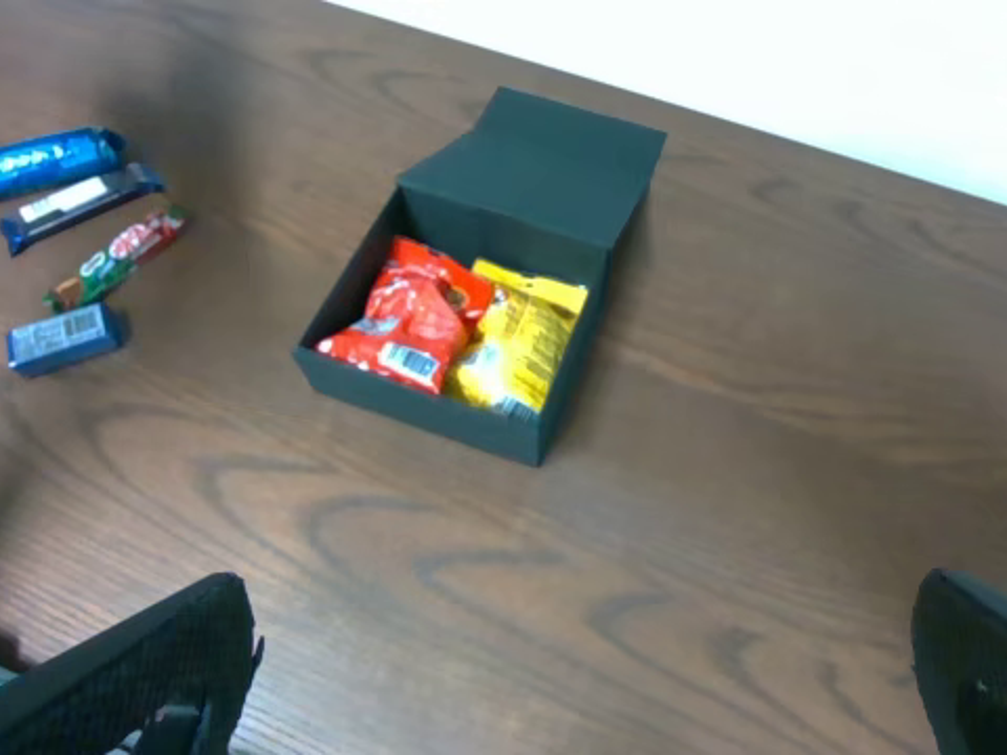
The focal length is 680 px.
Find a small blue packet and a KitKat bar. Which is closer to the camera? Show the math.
Small blue packet: pixel (72, 336), depth ≈ 56.2 cm
KitKat bar: pixel (152, 233), depth ≈ 63.0 cm
Depths: 56.2 < 63.0
Answer: small blue packet
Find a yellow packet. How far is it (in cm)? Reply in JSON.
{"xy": [502, 376], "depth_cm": 54.6}
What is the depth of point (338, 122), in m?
0.730
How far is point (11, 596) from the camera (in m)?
0.486
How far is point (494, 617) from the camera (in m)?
0.502
